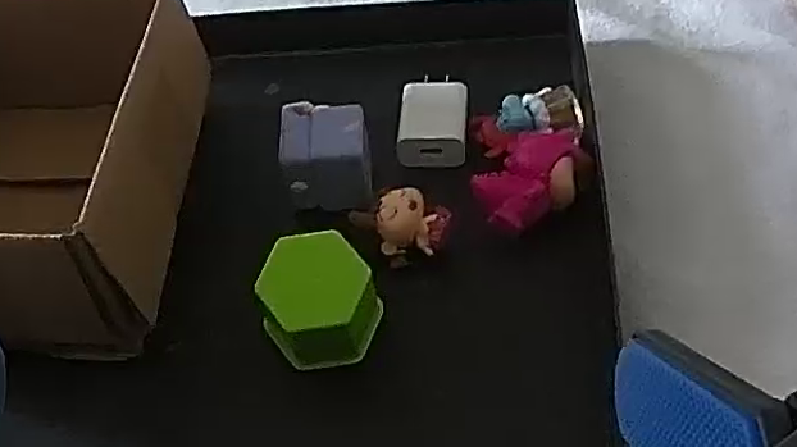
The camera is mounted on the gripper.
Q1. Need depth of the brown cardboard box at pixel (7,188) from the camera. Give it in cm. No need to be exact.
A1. approximately 53 cm

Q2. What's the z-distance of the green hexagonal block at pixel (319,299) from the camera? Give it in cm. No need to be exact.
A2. approximately 39 cm

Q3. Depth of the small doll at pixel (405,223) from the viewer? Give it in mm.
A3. approximately 440 mm

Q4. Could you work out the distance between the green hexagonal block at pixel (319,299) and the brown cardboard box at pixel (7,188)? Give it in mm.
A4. approximately 228 mm

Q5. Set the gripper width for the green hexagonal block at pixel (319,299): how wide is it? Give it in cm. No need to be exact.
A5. approximately 5 cm

